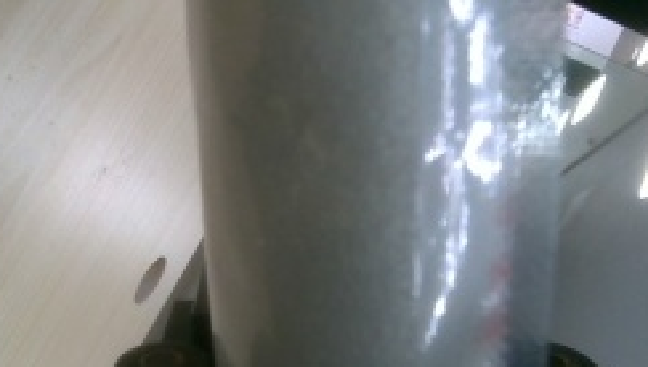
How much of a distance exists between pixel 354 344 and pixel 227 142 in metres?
0.025

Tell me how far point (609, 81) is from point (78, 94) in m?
3.209

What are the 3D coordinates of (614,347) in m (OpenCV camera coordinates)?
(1.198, 0.682, 2.463)

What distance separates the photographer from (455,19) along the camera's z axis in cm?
5.7

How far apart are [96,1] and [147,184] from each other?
0.594 feet

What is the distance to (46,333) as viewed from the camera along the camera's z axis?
386 millimetres

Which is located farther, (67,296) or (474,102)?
(67,296)

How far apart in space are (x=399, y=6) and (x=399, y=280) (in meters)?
0.026

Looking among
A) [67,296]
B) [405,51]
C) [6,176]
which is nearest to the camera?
[405,51]

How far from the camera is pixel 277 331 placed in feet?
0.202

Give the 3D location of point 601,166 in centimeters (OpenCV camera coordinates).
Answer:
(135.2, -7.7, 299.0)

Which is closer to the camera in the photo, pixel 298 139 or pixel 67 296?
pixel 298 139

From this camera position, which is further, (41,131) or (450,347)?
(41,131)

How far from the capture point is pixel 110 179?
1.241ft

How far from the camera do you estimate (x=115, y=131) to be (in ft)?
1.166

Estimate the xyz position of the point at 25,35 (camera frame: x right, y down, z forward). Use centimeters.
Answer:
(-12.9, -6.4, 24.3)

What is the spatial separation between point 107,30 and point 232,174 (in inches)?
10.68

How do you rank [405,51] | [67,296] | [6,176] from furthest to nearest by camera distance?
[67,296]
[6,176]
[405,51]

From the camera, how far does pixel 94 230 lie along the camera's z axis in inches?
15.28

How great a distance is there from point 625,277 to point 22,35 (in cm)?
276.1

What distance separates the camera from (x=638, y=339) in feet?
7.814

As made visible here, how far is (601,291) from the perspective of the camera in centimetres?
265.5

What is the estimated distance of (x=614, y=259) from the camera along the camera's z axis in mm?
2673
